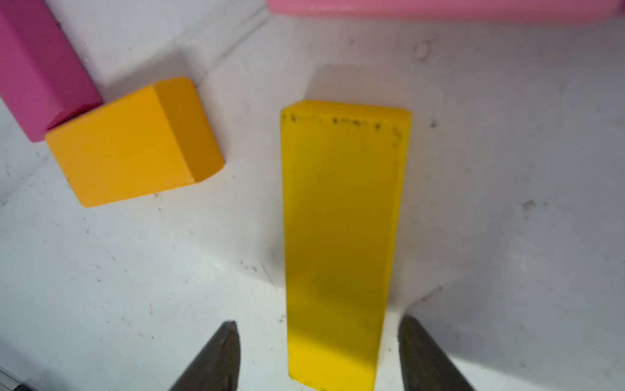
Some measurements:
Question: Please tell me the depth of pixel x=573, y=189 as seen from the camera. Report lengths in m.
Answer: 0.065 meters

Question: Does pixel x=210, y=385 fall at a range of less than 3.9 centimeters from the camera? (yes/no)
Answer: no

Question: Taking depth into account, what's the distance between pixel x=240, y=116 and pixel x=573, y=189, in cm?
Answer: 8.8 centimeters

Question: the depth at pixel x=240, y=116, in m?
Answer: 0.088 meters

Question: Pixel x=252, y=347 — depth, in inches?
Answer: 5.3 inches

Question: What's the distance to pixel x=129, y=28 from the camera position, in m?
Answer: 0.089 meters

